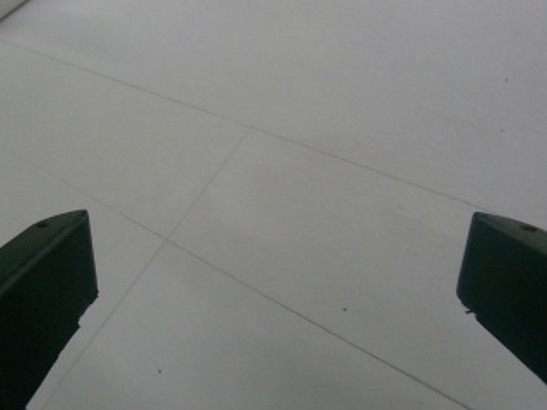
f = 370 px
In the real scene, pixel (135, 260) and pixel (428, 57) are separated by 228 millimetres, point to point.
Seen from the camera, pixel (428, 57) lies at a depth of 256 millimetres.
A string stretched from pixel (108, 142) to pixel (40, 50) would measure 156 millimetres.
distance from pixel (412, 28) to pixel (318, 313) is roughly 217 millimetres
